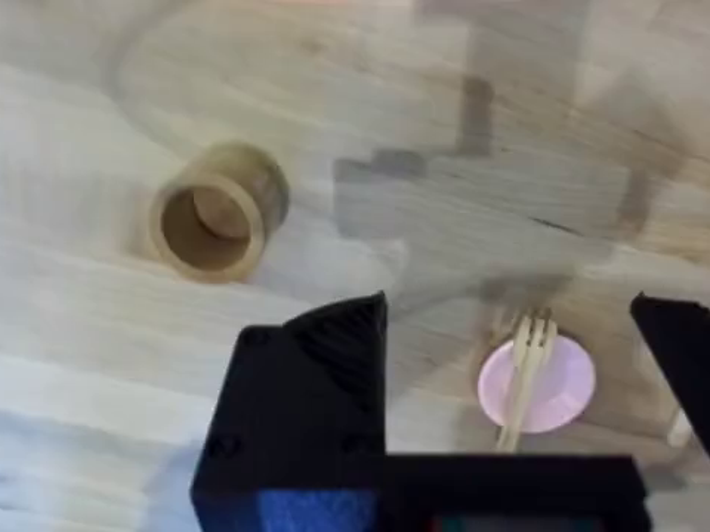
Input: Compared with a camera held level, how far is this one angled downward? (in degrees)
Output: 68°
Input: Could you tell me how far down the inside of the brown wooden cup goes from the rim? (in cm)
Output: 5 cm
